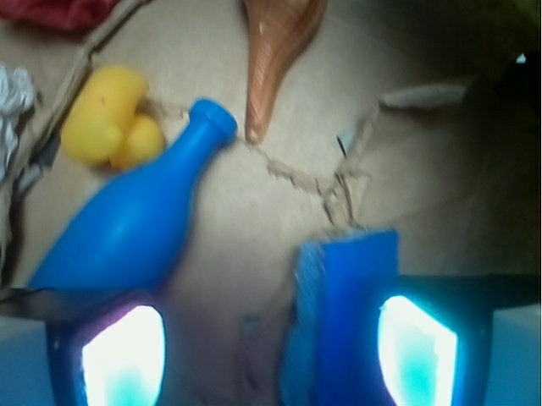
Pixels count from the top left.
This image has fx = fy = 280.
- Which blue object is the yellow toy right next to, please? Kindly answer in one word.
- Bottle
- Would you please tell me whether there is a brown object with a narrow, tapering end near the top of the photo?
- Yes, there is a brown object with a tapering end near the top.
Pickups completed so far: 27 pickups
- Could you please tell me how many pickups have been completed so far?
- 27 pickups
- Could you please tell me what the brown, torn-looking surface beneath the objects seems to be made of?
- It seems to be made of cardboard.
- what depth is the point at (91, 71) at
No need to be exact.
- Around 0.10 m.
